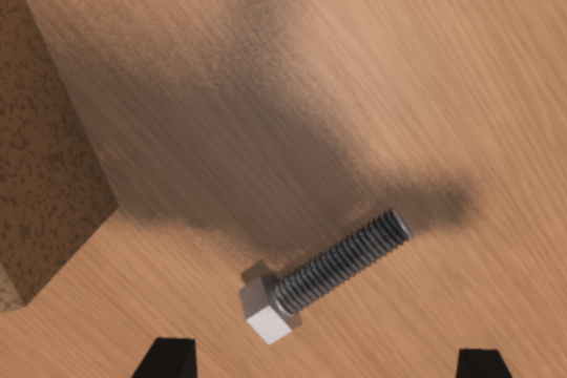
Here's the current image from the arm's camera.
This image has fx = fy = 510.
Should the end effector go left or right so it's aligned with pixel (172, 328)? left
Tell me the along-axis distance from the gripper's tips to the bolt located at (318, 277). roughly 6.3 centimeters
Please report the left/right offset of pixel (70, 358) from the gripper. 11.7 centimeters to the left
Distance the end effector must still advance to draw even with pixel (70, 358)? roughly 7.6 centimeters
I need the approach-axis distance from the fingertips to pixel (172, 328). roughly 7.8 centimeters
